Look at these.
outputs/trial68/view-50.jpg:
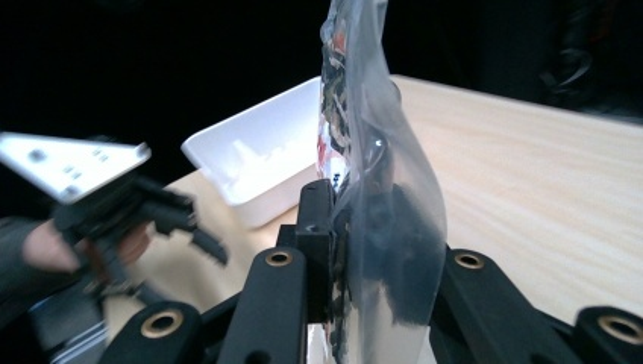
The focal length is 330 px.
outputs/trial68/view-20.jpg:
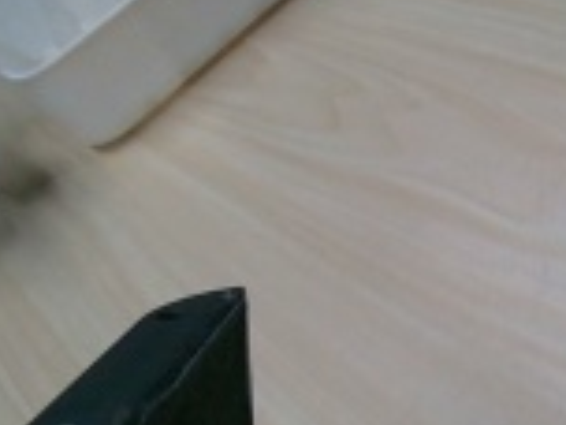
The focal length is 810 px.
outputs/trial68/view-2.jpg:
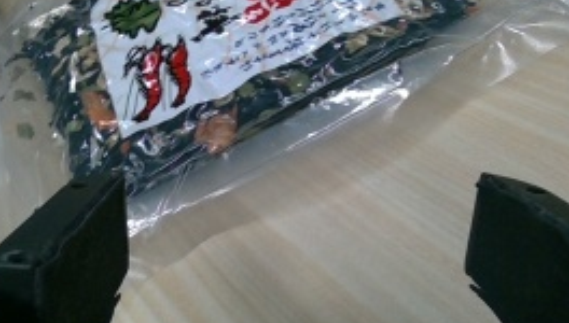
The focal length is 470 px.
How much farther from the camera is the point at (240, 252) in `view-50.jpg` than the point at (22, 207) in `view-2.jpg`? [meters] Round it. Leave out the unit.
0.2
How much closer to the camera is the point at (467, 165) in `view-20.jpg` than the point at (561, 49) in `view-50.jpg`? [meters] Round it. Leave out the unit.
1.1
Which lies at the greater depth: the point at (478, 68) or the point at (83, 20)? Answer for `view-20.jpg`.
point at (83, 20)
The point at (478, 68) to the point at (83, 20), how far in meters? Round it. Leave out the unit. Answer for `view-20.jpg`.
0.3
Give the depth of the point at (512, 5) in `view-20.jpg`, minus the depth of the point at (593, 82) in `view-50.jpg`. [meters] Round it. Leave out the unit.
-1.1
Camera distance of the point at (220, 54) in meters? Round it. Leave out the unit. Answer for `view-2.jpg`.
0.2
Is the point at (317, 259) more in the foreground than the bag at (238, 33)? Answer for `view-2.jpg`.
Yes.
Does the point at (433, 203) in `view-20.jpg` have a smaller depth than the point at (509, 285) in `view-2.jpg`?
No.
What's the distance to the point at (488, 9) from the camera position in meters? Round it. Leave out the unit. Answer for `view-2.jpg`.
0.2
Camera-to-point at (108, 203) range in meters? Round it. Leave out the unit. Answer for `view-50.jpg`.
0.3
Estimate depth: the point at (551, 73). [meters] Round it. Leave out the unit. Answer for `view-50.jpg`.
1.3
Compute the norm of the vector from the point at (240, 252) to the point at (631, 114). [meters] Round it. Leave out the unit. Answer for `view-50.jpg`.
1.8
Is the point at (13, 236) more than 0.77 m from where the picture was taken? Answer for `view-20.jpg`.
No.
